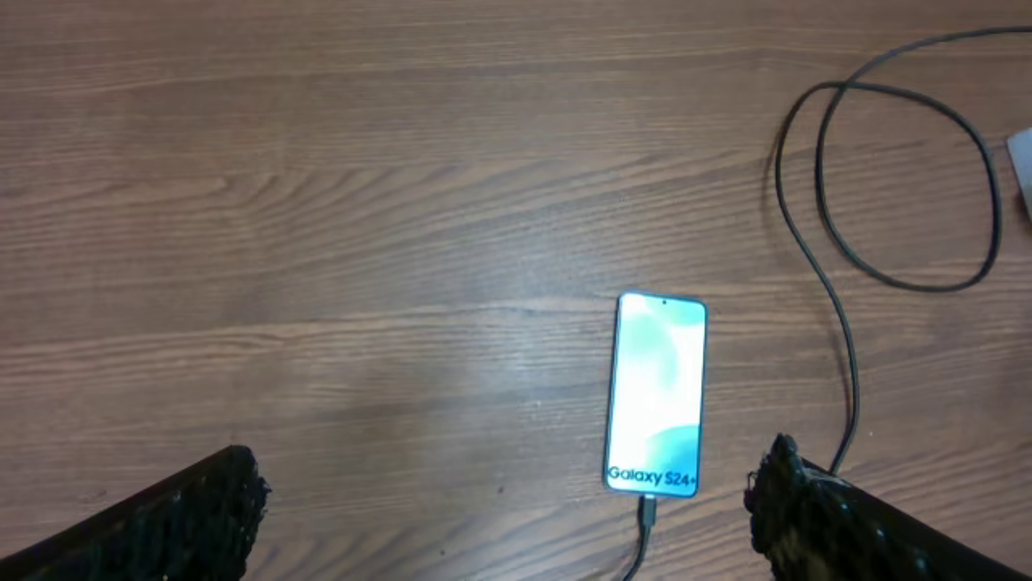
estimated depth of the phone located at x=653, y=441 (centimeters) = 41.5
width (the phone located at x=653, y=441) (centimeters) = 7.4
true length of the phone located at x=653, y=441 (centimeters) = 15.7
